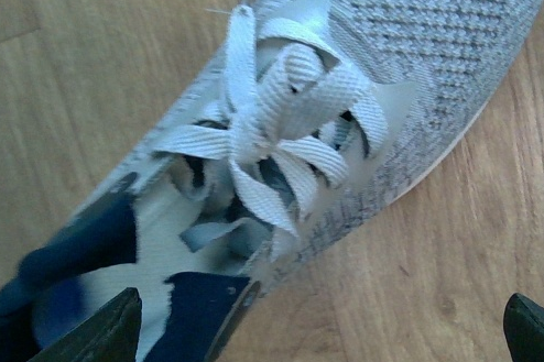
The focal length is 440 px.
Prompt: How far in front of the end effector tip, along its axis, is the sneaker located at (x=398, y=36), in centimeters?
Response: I'd say 6.1 centimeters.

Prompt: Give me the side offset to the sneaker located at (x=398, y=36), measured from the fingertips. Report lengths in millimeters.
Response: It's 24 millimeters right.

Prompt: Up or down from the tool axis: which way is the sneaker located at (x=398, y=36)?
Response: Go up.

